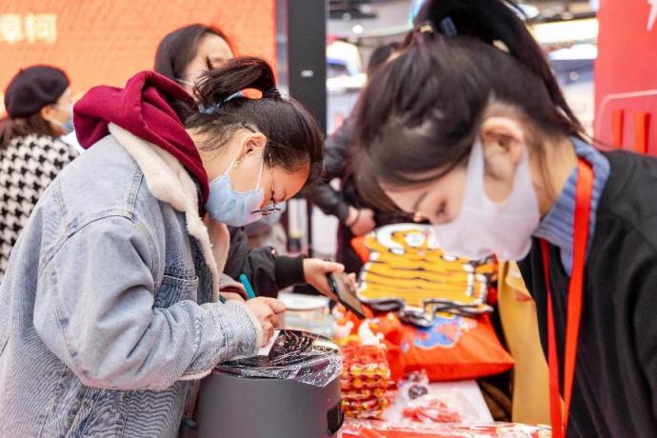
Question: Depth reading at the smartphone in m? Digits only.
Answer: 1.81

Question: Estimate how far from the lens the eyeglasses located at (272, 200) is. I need it in m. Digits only.
Answer: 1.59

Question: How far from the camera would you say the blue face mask located at (234, 200) is in m? Digits only.
Answer: 1.55

Question: In this image, is the white face mask located at (492, 216) over 3 m away from the camera? Write 1 for yes and 0 for no.
Answer: 0

